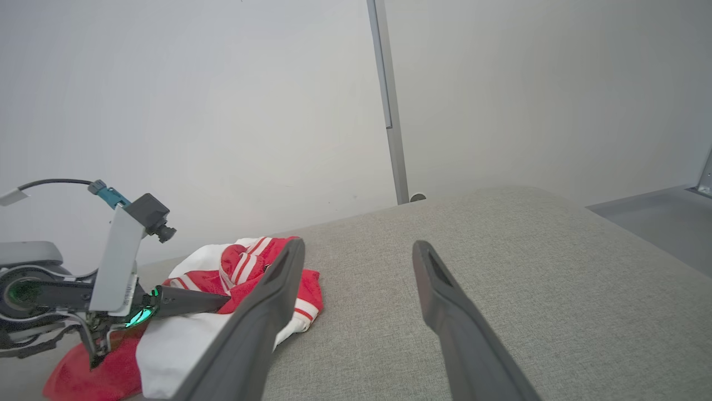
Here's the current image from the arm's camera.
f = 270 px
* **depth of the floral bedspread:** no floral bedspread in view
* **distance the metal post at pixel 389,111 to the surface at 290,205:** 31.5 centimeters
